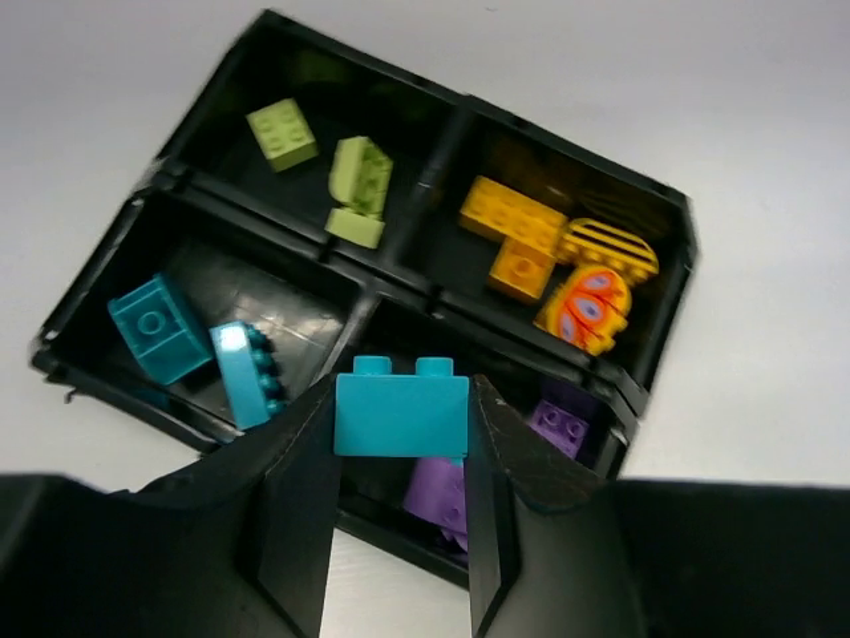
gripper opening for the lime green brick at (279, 125) (m) = 0.034
the purple brick at (565, 431) / the lime green brick at (279, 125) distance (m) = 0.276
